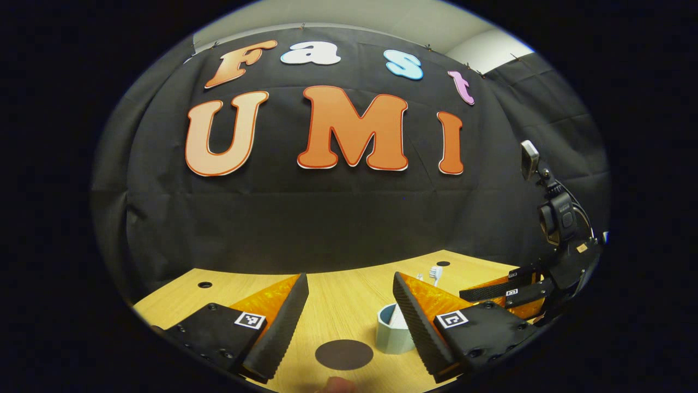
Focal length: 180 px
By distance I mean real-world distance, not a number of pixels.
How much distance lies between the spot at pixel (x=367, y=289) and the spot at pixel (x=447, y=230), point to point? ~46.3 centimeters
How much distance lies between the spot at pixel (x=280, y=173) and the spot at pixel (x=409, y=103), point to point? ~56.5 centimeters
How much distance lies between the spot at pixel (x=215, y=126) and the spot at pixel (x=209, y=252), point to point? ~49.7 centimeters
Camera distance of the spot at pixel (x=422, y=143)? It's roughly 59.5 centimeters from the lens.
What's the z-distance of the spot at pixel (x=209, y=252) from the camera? Maybe 45.5 centimeters.
